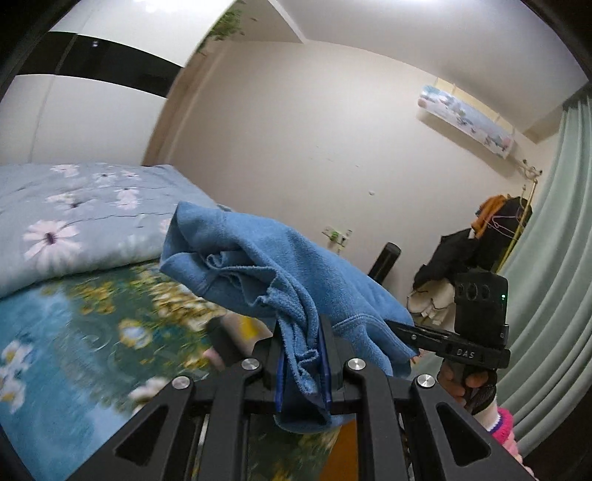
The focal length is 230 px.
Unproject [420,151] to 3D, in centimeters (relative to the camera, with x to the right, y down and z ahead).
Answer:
(103.6, -93.8, 158.8)

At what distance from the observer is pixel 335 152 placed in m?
1.88

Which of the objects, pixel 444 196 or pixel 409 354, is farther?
pixel 444 196

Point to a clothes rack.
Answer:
(518, 229)

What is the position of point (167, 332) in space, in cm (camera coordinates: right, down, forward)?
(-30.0, 16.2, 43.3)

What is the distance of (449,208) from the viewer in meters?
1.59

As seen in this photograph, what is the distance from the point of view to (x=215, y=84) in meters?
2.26

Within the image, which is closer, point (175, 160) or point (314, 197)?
point (314, 197)

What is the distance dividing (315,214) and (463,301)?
6.238ft

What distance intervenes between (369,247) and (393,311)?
1813mm

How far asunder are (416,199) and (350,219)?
622 mm

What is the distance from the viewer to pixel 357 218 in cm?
192.3

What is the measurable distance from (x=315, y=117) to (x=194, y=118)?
1.84 meters

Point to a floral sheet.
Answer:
(74, 355)

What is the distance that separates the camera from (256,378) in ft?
0.24

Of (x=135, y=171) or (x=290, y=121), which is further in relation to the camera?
(x=290, y=121)

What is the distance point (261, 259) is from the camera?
11.1 cm

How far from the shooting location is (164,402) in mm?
50

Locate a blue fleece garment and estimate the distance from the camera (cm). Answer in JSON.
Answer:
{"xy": [259, 266], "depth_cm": 11.0}

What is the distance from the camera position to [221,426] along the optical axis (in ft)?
0.15

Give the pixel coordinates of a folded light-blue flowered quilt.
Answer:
(85, 214)
